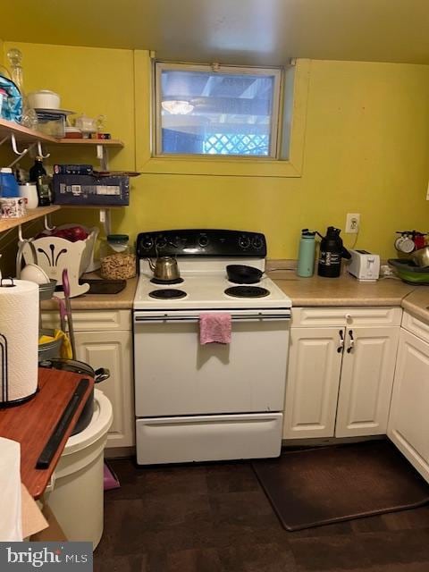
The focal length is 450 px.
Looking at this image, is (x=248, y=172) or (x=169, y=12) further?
(x=248, y=172)

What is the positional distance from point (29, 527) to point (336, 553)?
140 cm

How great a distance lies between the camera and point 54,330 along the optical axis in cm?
188

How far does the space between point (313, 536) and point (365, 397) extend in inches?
29.7

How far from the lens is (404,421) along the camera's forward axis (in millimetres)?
2232

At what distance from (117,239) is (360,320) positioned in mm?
1330

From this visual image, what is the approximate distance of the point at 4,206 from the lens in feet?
4.83

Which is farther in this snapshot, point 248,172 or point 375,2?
point 248,172

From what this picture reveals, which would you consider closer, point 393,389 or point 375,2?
point 375,2

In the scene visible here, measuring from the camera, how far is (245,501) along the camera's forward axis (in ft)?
6.72

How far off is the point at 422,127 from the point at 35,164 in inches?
84.6

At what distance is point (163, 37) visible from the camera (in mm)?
2145

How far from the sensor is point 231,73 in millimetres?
2576

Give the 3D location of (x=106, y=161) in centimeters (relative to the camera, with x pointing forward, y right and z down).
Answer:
(247, -59, -69)

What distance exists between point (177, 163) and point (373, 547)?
2065mm

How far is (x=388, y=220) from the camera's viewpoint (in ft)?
8.95

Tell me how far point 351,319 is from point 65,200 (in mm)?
1518

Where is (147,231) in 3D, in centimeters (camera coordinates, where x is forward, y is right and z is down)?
(259, -39, -32)

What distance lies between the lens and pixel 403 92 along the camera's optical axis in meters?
2.56

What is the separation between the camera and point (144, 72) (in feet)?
7.81

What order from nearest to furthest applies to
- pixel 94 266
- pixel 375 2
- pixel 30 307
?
1. pixel 30 307
2. pixel 375 2
3. pixel 94 266

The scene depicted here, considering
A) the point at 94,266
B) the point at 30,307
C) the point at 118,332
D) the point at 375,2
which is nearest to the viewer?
the point at 30,307

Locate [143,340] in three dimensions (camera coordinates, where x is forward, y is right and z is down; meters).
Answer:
(2.05, -0.32, 0.25)
